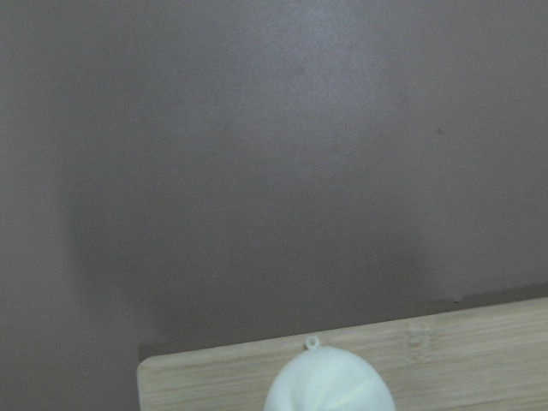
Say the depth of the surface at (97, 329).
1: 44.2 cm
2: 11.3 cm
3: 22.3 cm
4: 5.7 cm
3: 22.3 cm
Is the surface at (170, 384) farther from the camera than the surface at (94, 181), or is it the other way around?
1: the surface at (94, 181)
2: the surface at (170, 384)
1: the surface at (94, 181)
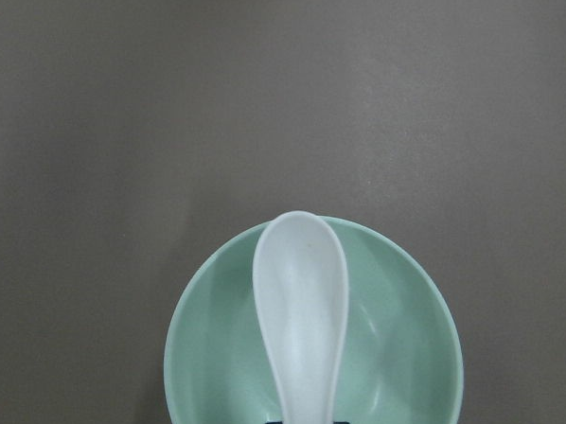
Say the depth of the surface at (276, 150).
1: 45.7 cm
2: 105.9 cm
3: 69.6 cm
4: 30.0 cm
4: 30.0 cm
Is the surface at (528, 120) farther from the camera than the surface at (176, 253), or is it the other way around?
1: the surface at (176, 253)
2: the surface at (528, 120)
2: the surface at (528, 120)
